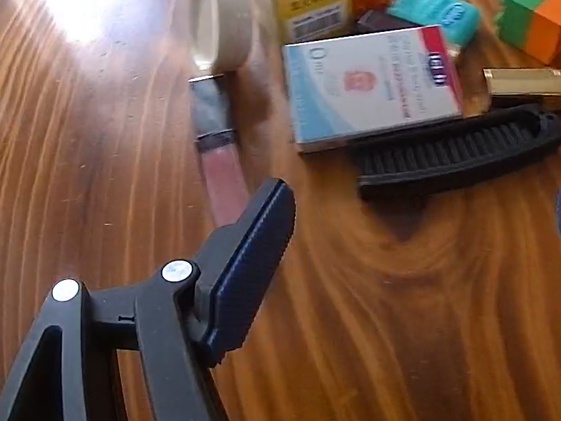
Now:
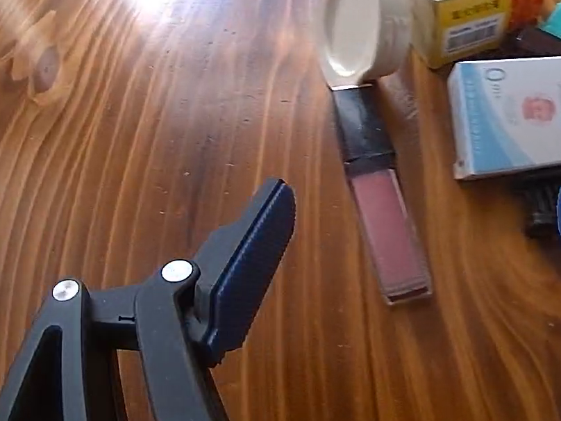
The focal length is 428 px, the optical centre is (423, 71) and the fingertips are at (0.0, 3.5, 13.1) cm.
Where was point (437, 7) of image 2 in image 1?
[276, 0]
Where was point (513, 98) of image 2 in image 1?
[334, 72]
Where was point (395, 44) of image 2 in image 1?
[240, 37]
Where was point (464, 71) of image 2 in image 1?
[291, 53]
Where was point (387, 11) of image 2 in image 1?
[231, 9]
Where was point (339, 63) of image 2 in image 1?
[201, 58]
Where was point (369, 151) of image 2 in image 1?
[214, 130]
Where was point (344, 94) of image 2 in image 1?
[201, 84]
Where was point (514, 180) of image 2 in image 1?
[349, 149]
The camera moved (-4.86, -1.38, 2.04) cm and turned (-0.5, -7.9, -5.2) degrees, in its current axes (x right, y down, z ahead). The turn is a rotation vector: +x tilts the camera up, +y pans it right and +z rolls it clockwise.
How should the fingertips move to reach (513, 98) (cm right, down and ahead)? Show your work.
Match in image 1: (334, 72)
Lens distortion: small
With the camera's turn undone = (334, 72) rotated by (0.5, 7.9, 5.2) degrees = (395, 63)
Parallax in x = 395 - 513 = -118 px
Pixels from centre = 395 - 423 = -28 px
Depth = (focal length * move right - pixels from centre * move ahead) / parallax = (428 * (-4.86) - (-28) * 2.04) / (-118) = (-2080.08 - (-57.12)) / (-118) = -2022.96 / (-118) = 17.1 cm
Right of the camera = (x - centre x) * depth / focal length = (513 - 423) * 17.1 / 428 = 3.6 cm
Down from the camera = (y - centre y) * depth / focal length = (98 - 71) * 17.1 / 428 = 1.1 cm
From the fingertips = (right, down, depth) - fingertips = (3.6, 1.1, 17.1) - (0.0, 3.5, 13.1) = (3.6, -2.4, 4.0) cm
Would the fingertips close on that exact spot? no
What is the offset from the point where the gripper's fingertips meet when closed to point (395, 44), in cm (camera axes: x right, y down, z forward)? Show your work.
Match in image 1: (240, 37)
Lens distortion: too large to triangulate
Depth ≈ 18.3 cm
Right of the camera = (x - centre x) * depth / focal length = (395 - 423) * 18.3 / 428 = -1.2 cm
Down from the camera = (y - centre y) * depth / focal length = (44 - 71) * 18.3 / 428 = -1.2 cm
From the fingertips = (right, down, depth) - fingertips = (-1.2, -1.2, 18.3) - (0.0, 3.5, 13.1) = (-1.2, -4.7, 5.2) cm
Would the fingertips close on that exact spot? no
